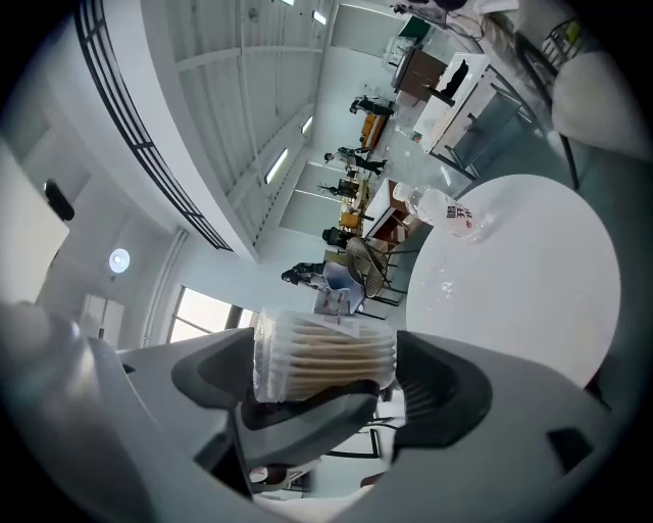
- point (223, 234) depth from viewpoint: 2.627 meters
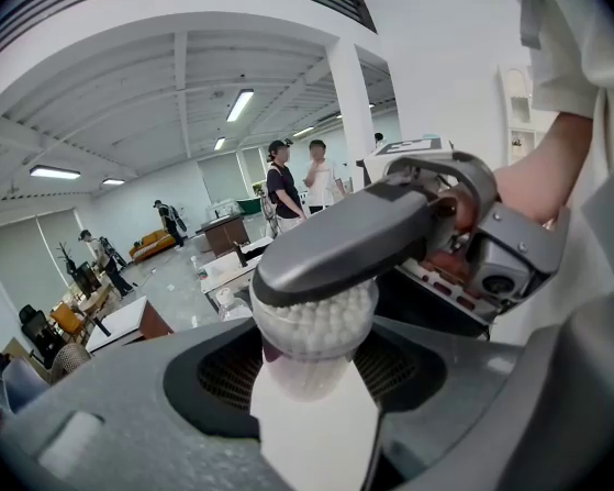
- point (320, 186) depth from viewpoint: 2.178 meters
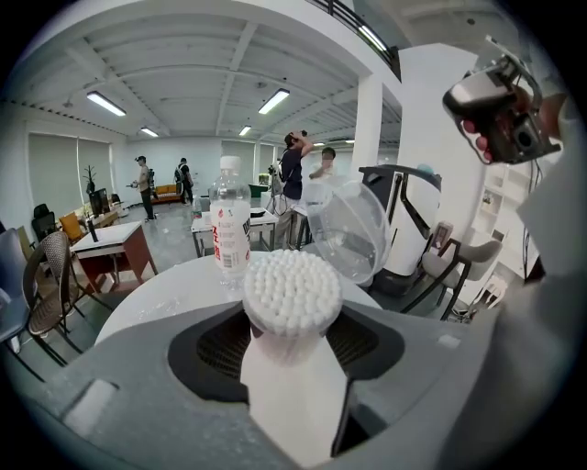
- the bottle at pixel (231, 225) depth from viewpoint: 0.191 meters
